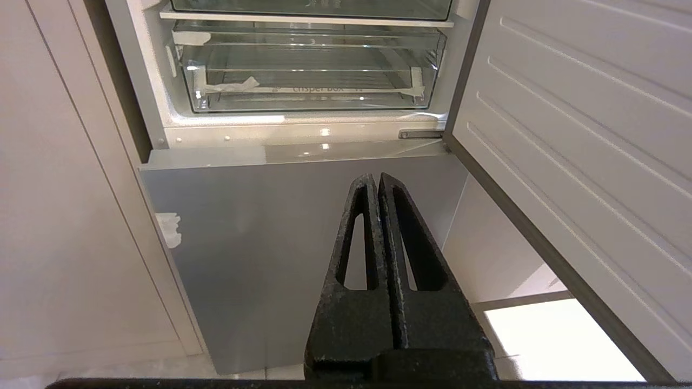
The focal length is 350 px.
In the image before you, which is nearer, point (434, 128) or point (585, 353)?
point (434, 128)

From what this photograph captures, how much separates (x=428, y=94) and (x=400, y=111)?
64mm

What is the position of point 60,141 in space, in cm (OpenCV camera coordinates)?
(-49.5, -9.4, 58.9)

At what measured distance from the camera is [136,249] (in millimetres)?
770

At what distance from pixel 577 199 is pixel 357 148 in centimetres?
37.2

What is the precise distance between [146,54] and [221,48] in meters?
0.108

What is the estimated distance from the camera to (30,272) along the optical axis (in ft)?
2.487

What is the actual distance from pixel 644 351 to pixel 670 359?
20mm

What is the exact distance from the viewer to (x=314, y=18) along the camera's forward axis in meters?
0.538

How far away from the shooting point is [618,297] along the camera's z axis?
34.4cm

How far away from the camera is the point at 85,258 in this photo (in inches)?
29.99

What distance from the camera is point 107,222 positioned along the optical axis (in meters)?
0.713

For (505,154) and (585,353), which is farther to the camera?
(585,353)

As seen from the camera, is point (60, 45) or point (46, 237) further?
point (46, 237)

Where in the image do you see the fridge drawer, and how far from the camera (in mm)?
(311,75), 618 mm

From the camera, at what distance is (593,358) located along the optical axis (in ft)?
3.845

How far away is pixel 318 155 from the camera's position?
62.5 cm

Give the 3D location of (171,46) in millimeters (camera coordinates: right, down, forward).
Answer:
(-272, -231, 529)
